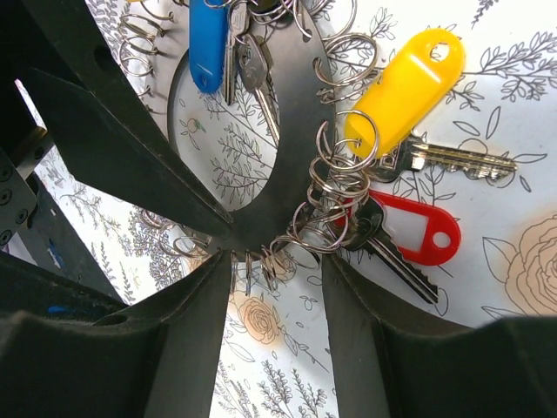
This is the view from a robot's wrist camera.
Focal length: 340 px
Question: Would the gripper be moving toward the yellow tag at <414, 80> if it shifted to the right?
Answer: yes

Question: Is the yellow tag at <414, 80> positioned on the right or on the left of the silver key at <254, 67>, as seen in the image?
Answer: right

